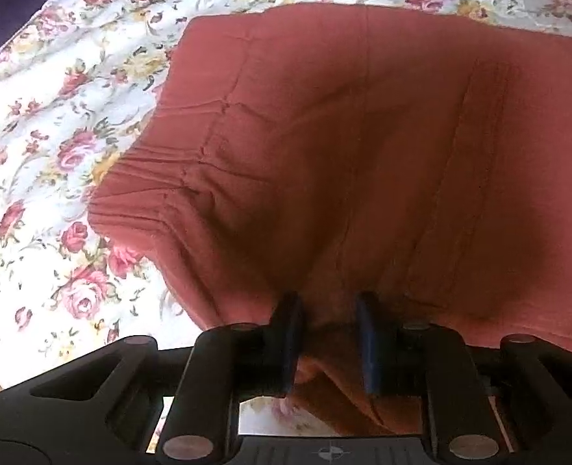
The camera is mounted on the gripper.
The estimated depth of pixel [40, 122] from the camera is 28.3 centimeters.
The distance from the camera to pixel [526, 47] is 19.9 centimeters.
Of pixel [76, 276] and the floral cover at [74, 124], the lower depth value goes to pixel [76, 276].
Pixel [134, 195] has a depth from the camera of 20.5 centimeters.
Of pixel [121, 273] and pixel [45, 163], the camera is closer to pixel [121, 273].
